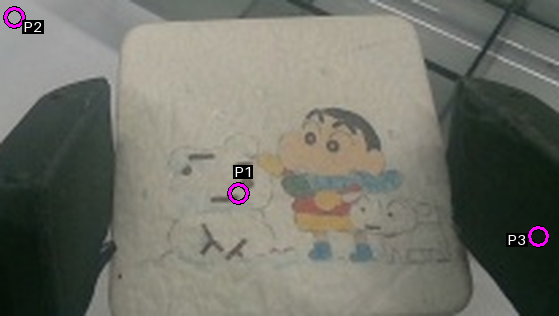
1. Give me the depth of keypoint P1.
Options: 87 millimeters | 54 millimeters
87 millimeters
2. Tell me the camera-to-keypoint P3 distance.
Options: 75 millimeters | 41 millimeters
75 millimeters
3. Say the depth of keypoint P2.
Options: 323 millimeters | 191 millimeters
191 millimeters
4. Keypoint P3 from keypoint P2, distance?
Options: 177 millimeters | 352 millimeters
177 millimeters
